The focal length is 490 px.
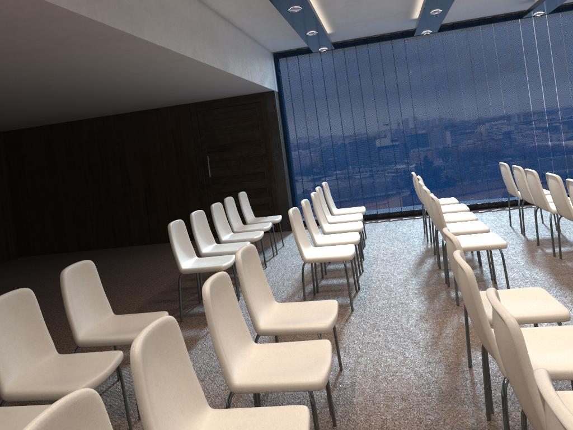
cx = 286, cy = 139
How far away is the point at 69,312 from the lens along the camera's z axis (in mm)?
3030

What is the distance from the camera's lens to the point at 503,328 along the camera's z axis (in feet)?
5.13

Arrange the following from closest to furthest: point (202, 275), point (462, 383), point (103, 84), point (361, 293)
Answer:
1. point (462, 383)
2. point (361, 293)
3. point (103, 84)
4. point (202, 275)

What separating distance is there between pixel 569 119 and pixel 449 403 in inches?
260

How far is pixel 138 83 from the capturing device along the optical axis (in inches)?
234

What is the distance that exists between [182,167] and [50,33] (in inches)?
222

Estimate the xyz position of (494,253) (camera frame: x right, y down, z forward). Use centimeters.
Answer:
(231, 127, 543)

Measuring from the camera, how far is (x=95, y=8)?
321 cm

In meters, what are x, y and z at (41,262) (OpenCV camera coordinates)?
(-4.31, 2.17, 8.63)

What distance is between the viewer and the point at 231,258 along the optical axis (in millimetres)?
4792

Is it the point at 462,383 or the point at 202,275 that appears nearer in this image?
the point at 462,383

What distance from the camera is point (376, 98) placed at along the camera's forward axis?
8416mm

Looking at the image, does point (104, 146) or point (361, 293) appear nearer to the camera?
point (361, 293)

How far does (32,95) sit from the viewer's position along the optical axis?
5.80m

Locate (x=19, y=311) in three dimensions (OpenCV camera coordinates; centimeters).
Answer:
(-147, 95, 270)

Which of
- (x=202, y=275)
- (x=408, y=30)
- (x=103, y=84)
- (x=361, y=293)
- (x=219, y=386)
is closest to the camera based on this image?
(x=219, y=386)

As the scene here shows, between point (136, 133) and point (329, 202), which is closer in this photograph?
point (329, 202)

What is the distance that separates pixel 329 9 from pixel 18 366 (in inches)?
201

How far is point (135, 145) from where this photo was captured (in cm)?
903

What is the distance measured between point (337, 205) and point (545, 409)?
7492mm

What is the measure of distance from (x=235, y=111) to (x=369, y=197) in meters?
2.79

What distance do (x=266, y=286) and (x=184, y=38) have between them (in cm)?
258

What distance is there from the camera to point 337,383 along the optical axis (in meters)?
3.01
